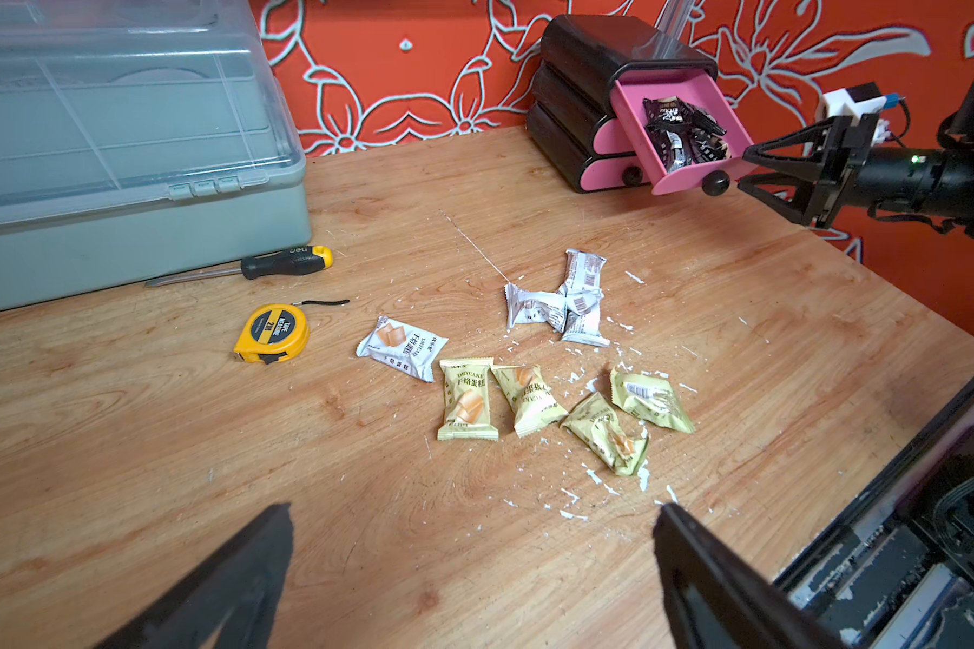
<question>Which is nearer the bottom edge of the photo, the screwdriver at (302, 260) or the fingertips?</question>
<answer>The fingertips.</answer>
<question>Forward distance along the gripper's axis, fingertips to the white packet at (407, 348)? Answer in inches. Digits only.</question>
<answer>9.8</answer>
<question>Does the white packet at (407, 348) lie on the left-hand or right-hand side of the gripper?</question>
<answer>left</answer>
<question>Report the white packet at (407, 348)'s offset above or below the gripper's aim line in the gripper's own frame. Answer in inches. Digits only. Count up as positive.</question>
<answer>-4.2</answer>
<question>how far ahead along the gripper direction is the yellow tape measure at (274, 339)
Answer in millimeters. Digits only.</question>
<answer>243</answer>
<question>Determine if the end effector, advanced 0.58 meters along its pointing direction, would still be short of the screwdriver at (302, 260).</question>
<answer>No.</answer>
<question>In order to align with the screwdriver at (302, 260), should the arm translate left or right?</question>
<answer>left</answer>
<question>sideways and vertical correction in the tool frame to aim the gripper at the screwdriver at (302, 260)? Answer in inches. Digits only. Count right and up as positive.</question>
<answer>-7.5, -2.0</answer>
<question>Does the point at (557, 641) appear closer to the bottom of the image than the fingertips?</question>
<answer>Yes.</answer>
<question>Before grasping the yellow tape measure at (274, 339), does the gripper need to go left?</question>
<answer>Yes.</answer>
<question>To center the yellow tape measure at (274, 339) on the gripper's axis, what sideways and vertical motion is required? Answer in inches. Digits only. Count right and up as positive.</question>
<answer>-7.4, -3.6</answer>
